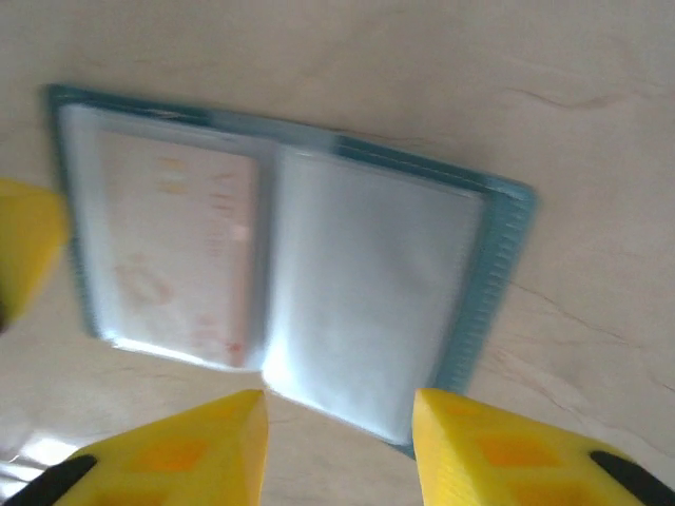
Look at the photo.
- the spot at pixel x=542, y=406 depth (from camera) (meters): 0.16
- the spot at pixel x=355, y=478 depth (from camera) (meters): 0.20
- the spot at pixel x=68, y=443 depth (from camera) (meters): 0.23
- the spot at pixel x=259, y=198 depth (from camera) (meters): 0.13
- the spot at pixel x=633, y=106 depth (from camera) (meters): 0.11
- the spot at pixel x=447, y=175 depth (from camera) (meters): 0.13
